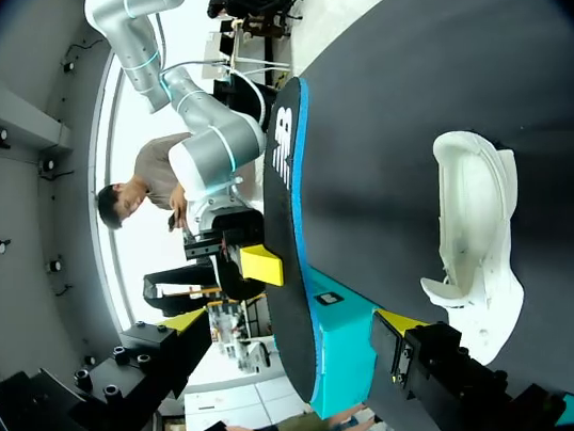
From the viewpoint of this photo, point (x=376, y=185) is 42 centimetres away.
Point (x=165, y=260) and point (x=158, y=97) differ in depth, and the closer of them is point (x=158, y=97).
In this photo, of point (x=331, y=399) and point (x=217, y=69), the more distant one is point (x=217, y=69).
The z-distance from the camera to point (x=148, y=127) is 254 centimetres.
